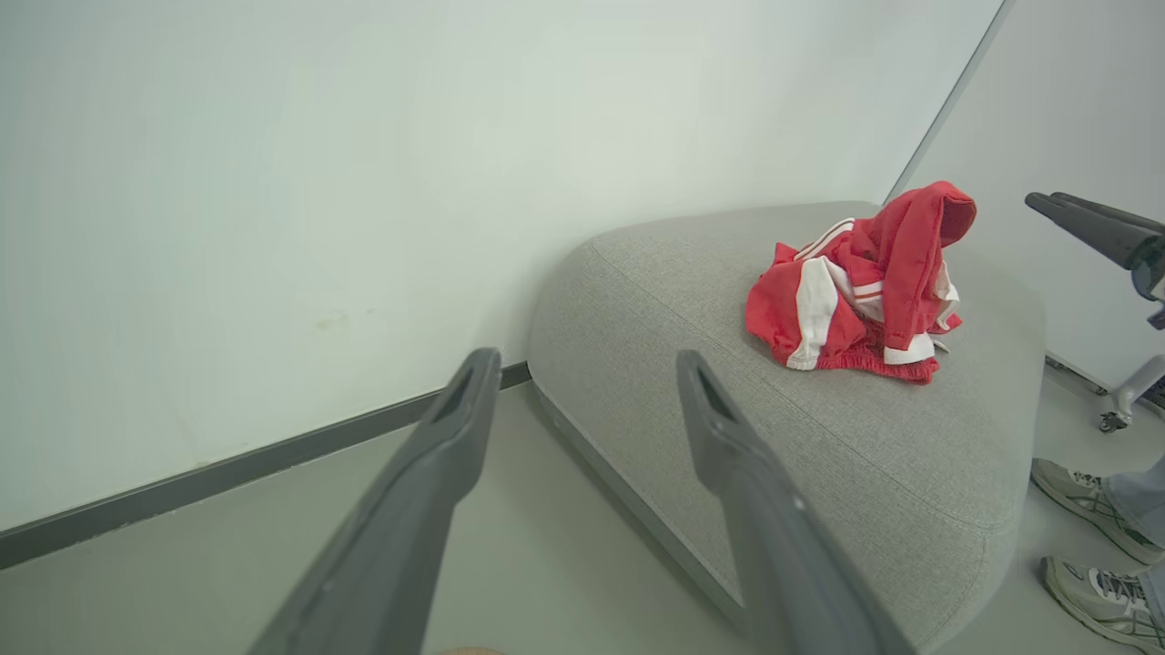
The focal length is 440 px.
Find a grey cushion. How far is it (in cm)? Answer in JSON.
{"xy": [904, 453], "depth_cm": 37.5}
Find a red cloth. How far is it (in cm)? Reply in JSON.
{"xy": [851, 297], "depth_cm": 39.7}
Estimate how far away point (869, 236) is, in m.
0.415
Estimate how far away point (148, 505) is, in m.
0.462
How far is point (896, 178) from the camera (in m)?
1.408
